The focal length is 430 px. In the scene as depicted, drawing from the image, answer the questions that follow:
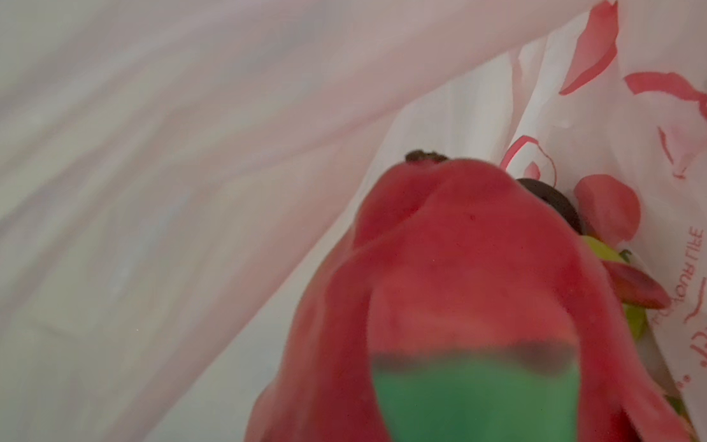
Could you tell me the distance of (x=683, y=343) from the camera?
15.3 centimetres

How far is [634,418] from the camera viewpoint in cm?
6.2

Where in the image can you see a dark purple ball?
(551, 200)

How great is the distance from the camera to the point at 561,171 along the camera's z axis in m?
0.251

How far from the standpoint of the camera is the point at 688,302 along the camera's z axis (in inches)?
6.31

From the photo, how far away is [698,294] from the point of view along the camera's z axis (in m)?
0.156

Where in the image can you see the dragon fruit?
[462, 388]

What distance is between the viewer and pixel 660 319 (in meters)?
0.164

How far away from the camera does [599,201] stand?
0.216 meters

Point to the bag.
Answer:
(98, 124)
